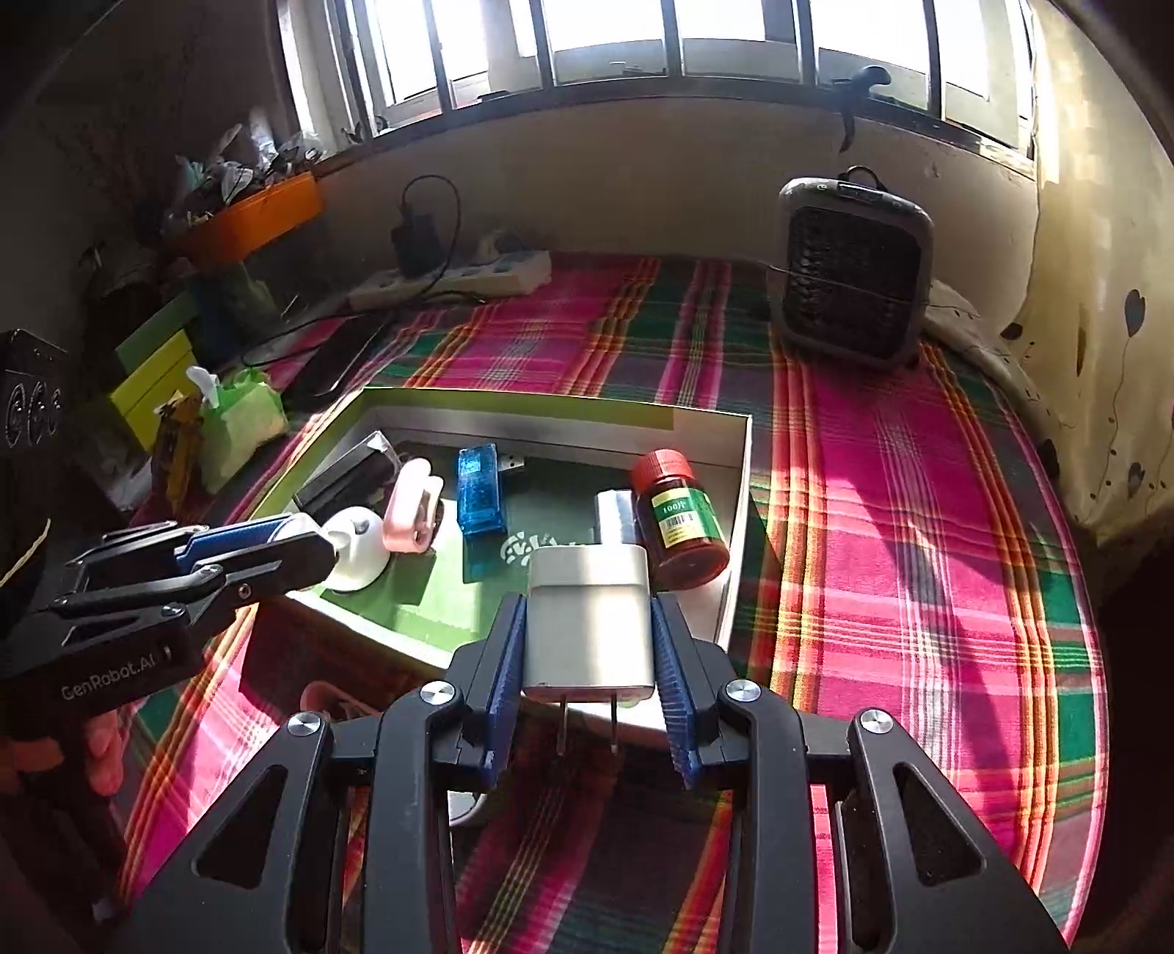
- 3D dist the red-capped bottle at 687,548 to the plaid cloth at 910,571: 120 mm.
- max dimension of the red-capped bottle at 687,548: 61 mm.
- the red-capped bottle at 687,548 breadth: 31 mm.
- distant one of the plaid cloth at 910,571, the power strip at 515,273: The power strip.
